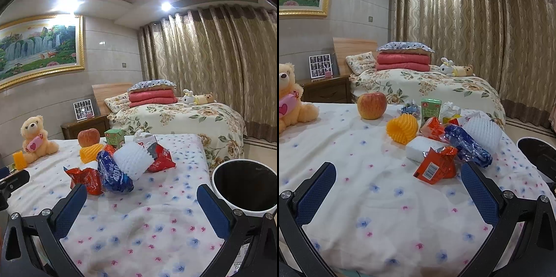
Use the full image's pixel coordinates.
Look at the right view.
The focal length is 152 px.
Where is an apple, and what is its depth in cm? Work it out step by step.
Pixel: (372, 105)
Endpoints: (357, 108), (387, 104)
Size in the image = √((387 − 357)² + (108 − 104)²) = 30 px
Real size ≈ 8.8 cm
Distance = focal length × real size / size in the image = 152 × 8.8 / 30 = 44.6 cm
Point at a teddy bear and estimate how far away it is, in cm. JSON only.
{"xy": [282, 100], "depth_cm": 33.4}
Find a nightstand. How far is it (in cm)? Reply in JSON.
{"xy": [326, 90], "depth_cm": 125.8}
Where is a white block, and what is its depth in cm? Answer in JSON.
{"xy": [422, 149], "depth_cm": 26.2}
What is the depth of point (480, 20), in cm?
155.6
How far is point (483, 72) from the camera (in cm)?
178.6
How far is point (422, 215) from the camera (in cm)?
16.7
